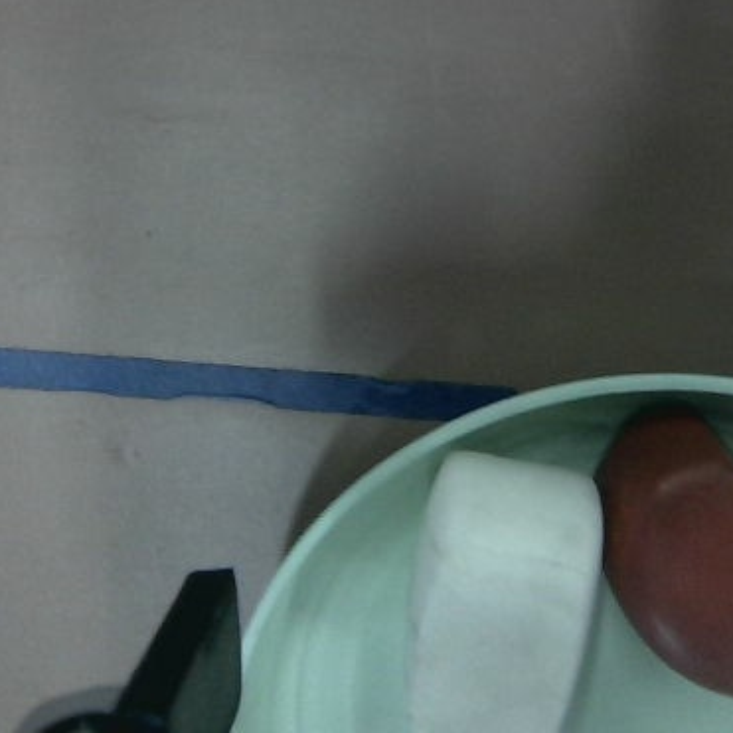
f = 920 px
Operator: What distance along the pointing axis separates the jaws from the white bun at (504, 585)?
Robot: 2.0 centimetres.
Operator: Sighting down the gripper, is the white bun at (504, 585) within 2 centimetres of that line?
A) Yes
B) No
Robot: A)
